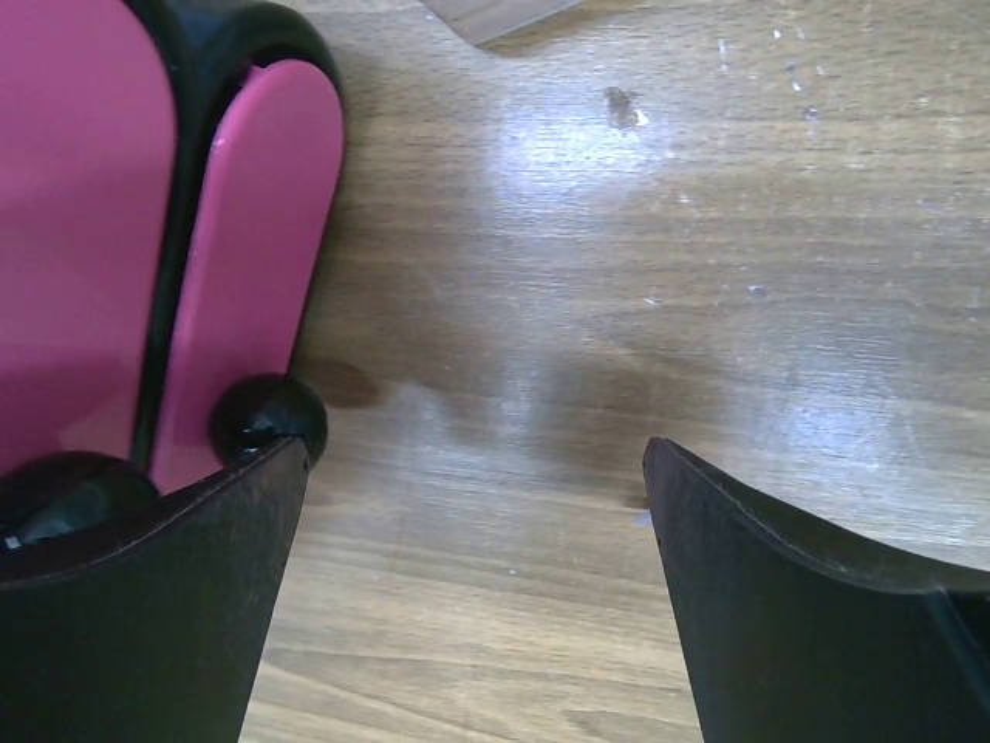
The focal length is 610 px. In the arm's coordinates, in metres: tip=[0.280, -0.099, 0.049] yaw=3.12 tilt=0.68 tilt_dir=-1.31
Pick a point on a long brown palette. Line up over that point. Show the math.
Long brown palette: pixel (480, 30)
Spot straight below the gripper: (504, 414)
Error right in the picture ≈ -0.002 m
Error up in the picture ≈ 0.101 m
Picture right, in the arm's axes = (cos(yaw), sin(yaw)) = (cos(3.12), sin(3.12)) = (-1.000, 0.022)
Picture up, in the arm's axes = (-sin(yaw), cos(yaw)) = (-0.022, -1.000)
Move = error right * picture right + error up * picture up = -0.002 * (-1.000, 0.022) + 0.101 * (-0.022, -1.000) = (0.000, -0.101) m
Target = tip + move = (0.280, -0.099) + (0.000, -0.101) = (0.280, -0.200) m
Distance to move = sqrt(0.000^2 + (-0.101)^2) = 0.101 m
Lined up already (within 0.02 m)? 0.101 >= 0.02, so no
